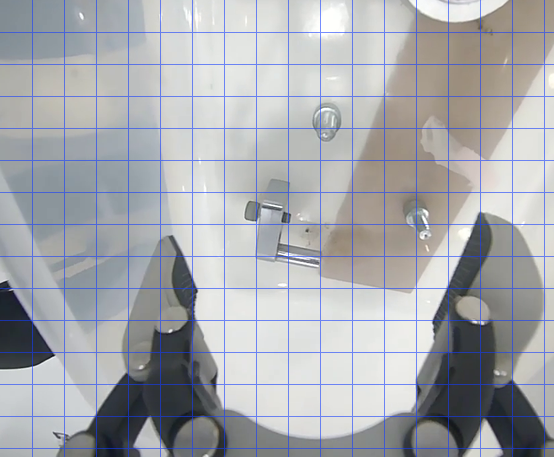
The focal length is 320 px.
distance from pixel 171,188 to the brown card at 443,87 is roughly 13.8 cm
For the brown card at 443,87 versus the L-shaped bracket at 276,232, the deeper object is the L-shaped bracket.
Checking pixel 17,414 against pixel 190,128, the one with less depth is pixel 190,128.
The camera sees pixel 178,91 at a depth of 14.2 cm.
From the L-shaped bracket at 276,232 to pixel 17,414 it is 300.3 cm.
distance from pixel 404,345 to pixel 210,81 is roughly 22.3 cm
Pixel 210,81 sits 13.8 cm from the camera.
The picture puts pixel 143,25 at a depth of 12.8 cm.
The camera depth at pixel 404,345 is 23.9 cm.
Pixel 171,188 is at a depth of 17.4 cm.
